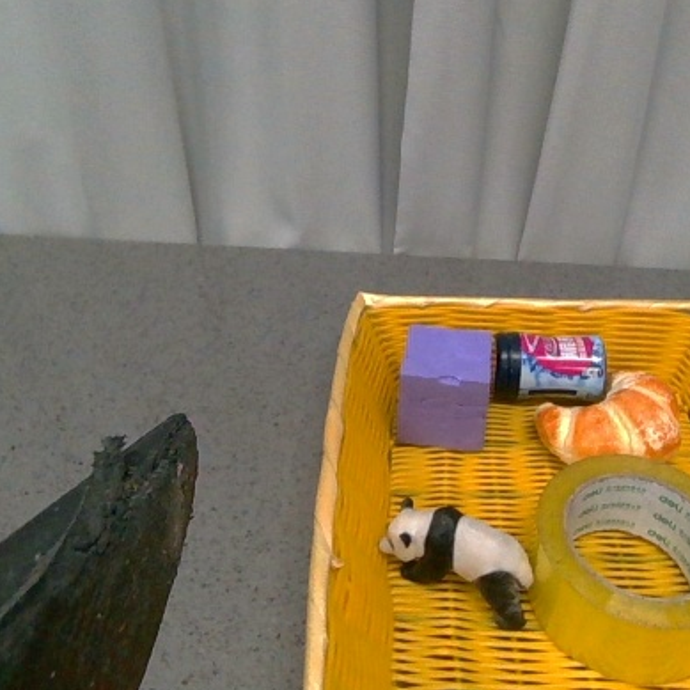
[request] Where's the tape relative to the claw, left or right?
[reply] Right.
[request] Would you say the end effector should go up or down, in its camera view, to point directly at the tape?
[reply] Down.
